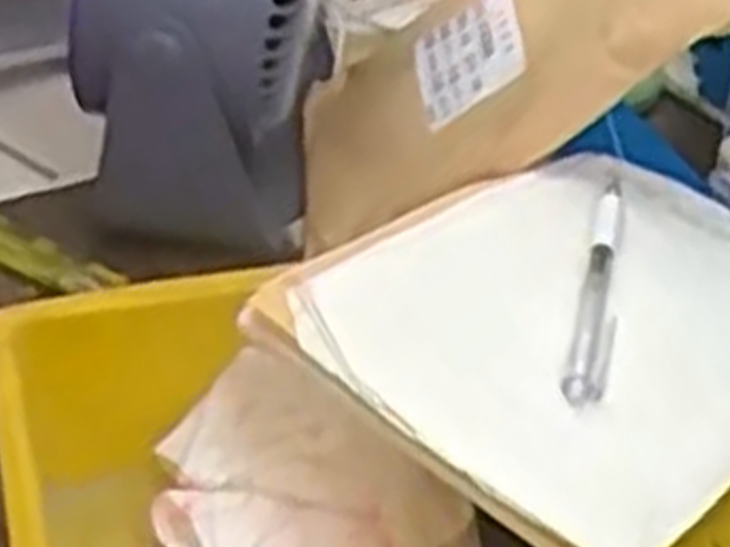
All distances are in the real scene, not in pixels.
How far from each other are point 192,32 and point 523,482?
250 mm

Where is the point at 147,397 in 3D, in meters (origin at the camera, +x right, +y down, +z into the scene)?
(-0.073, 0.042, 0.552)

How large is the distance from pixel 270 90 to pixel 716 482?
0.258m

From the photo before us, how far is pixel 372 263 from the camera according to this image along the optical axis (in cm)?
51.6

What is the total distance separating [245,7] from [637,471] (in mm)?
255

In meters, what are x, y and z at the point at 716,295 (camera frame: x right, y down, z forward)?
(0.125, 0.008, 0.556)

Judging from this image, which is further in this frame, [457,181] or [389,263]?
[457,181]

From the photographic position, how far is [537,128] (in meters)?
0.596

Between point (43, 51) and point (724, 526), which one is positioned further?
point (43, 51)

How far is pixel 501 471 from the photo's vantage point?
470mm

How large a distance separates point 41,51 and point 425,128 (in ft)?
0.743

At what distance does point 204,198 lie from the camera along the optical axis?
69.6 centimetres

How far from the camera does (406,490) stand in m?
0.524

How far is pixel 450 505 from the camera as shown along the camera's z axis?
0.521 m

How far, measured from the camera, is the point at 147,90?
25.50 inches

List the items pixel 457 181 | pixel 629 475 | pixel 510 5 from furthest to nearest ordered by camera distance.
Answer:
pixel 510 5 > pixel 457 181 > pixel 629 475

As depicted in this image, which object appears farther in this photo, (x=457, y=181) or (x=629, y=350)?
(x=457, y=181)

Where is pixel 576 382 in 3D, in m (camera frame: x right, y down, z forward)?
(0.066, 0.034, 0.493)

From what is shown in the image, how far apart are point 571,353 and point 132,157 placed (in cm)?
25.5

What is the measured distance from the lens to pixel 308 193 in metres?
0.697

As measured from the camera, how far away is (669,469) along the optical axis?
48.2cm

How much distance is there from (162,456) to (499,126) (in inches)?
7.01

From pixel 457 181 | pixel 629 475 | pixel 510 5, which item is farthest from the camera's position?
pixel 510 5
